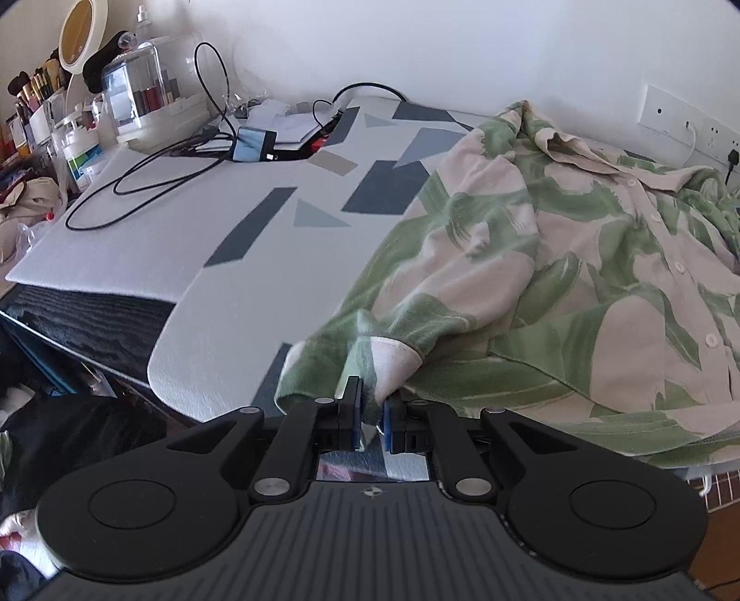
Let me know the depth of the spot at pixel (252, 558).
4.0 cm.
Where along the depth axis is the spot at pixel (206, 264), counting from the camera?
I'd estimate 26.7 cm.
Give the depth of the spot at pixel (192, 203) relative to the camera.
Its depth is about 34.3 cm.
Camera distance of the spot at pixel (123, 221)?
Somewhere near 33.1 cm.
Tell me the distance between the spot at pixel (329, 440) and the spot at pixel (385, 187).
Estimated: 33.8 cm.
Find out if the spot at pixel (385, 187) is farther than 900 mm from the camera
Nope.
